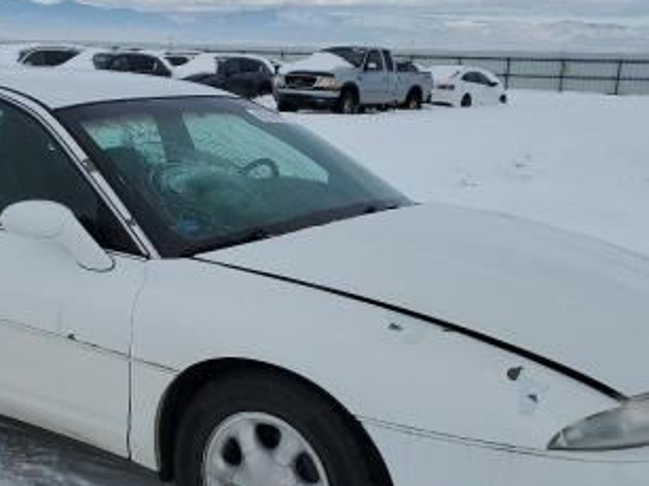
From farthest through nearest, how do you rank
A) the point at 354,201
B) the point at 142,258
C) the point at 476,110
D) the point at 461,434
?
the point at 476,110 → the point at 354,201 → the point at 142,258 → the point at 461,434

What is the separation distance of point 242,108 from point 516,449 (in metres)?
2.18

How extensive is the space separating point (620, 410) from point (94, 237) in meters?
1.64

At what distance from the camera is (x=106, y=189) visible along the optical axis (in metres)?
3.39

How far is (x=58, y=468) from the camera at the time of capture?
3864 mm

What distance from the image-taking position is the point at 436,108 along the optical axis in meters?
27.4

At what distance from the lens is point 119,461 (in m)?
3.31

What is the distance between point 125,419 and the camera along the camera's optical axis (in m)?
3.22

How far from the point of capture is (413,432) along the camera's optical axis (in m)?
2.74

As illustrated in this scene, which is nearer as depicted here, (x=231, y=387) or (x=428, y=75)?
(x=231, y=387)

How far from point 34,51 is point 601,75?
71.9ft

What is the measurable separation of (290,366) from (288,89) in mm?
21779

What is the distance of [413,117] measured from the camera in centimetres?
2336

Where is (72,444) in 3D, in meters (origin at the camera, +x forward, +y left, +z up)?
(3.45, 0.83, -0.67)

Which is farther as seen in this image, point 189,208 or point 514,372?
point 189,208

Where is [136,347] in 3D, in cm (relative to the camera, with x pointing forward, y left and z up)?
(315, 56, -31)

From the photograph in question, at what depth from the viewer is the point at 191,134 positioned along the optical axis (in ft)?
13.0

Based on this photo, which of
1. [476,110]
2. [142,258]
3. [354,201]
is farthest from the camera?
[476,110]

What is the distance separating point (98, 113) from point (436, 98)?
25.2m

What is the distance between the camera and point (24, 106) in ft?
12.1

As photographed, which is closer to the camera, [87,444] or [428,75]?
[87,444]

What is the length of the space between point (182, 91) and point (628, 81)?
36.6m

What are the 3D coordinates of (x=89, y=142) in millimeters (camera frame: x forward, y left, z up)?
(3520, 775, 333)
